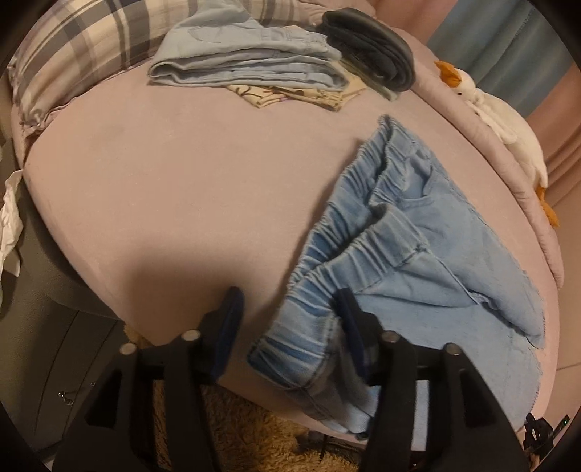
which one is more distant the waistband seen at x=327, y=261 or pixel x=430, y=78 -> pixel x=430, y=78
Taking depth into account, what's the distance between the waistband seen at x=327, y=261 and pixel x=234, y=172? Use centimetres. -> 8.9 cm
Pixel x=418, y=80 and pixel x=270, y=234: which is further from the camera? -> pixel x=418, y=80
Pixel x=143, y=293 — depth? Use centimetres. -> 10.0 cm
